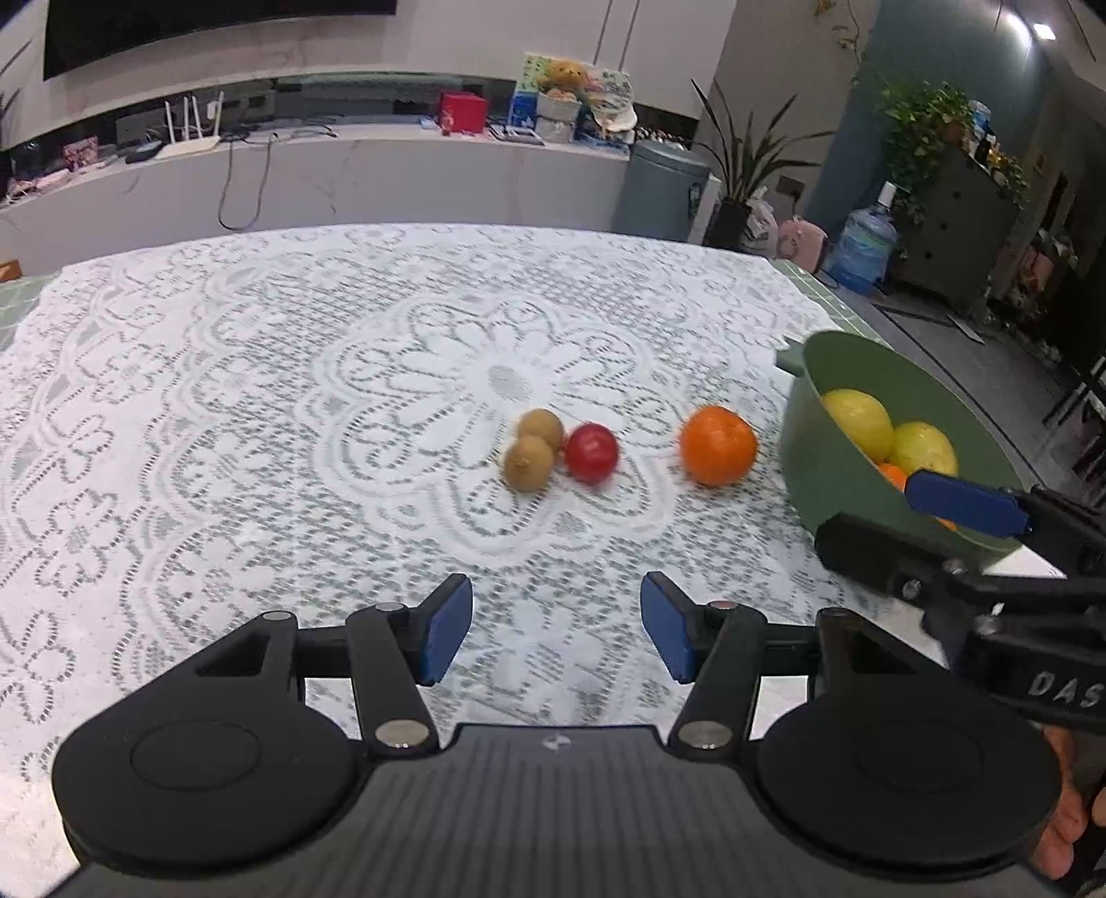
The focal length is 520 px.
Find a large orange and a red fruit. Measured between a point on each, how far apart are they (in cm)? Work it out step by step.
Large orange: pixel (716, 441), depth ~ 27.5 cm
Red fruit: pixel (593, 447), depth ~ 26.8 cm
Offset in the image plane ~ 6.9 cm
Depth offset = 27.5 - 26.8 = 0.7 cm
Total distance = sqrt(offset in the image plane**2 + depth offset**2) = sqrt(6.9**2 + 0.7**2) = 6.9 cm
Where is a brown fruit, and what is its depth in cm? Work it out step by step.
Position in the image: (527, 463)
Edge pixels: (518, 490), (538, 436)
Size in pixels = sqrt((538 - 518)**2 + (490 - 436)**2) = 58 px
Physical size ~ 2.8 cm
Distance from the camera = focal length * physical size / size in pixels = 520 * 2.8 / 58 = 25.1 cm
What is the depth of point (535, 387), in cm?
33.0
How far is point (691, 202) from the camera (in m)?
1.401
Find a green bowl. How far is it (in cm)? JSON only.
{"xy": [827, 472], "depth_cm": 24.1}
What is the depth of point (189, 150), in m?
0.995
